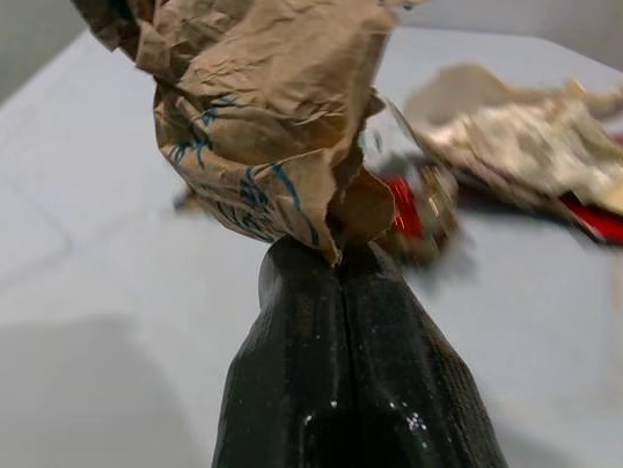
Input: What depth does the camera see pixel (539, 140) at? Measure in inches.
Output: Approximately 11.4 in.
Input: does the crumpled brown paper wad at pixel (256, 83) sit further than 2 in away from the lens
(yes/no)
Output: Yes
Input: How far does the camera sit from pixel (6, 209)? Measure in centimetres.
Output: It's 23.4 cm away.
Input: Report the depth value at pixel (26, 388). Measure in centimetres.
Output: It's roughly 15.3 cm from the lens.
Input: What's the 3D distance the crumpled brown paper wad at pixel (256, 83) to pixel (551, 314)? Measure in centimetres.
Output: It's about 18.3 cm.
